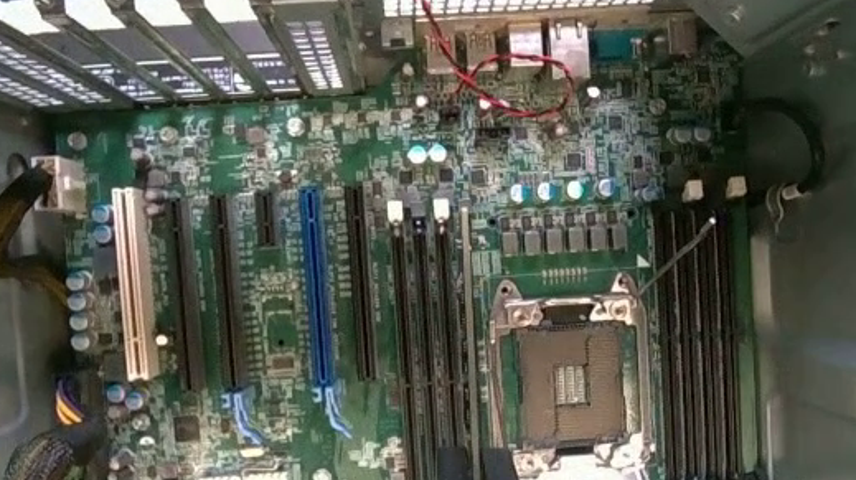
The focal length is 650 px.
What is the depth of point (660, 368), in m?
0.32
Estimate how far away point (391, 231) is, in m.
0.30
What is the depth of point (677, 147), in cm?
31.1
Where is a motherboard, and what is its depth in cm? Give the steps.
Position in the image: (327, 287)
Edges: (71, 314), (748, 286)
Size in the image = √((748 − 71)² + (314 − 286)²) = 678 px
Real size ≈ 32.1 cm
Depth = focal length × real size / size in the image = 650 × 32.1 / 678 = 30.8 cm
